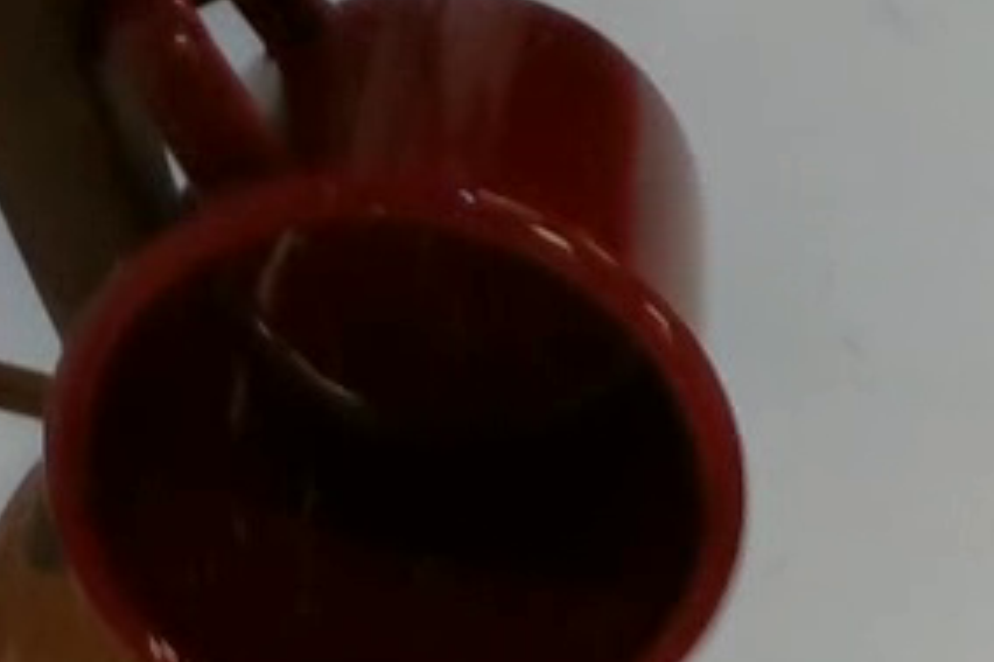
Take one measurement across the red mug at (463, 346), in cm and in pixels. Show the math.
Real span ~ 8.6 cm
Endpoints: (96, 303), (715, 377)
Span in pixels = sqrt((715 - 96)**2 + (377 - 303)**2) = 623 px
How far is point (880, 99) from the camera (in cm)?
59.8
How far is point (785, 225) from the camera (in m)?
0.586
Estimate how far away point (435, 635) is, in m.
0.350
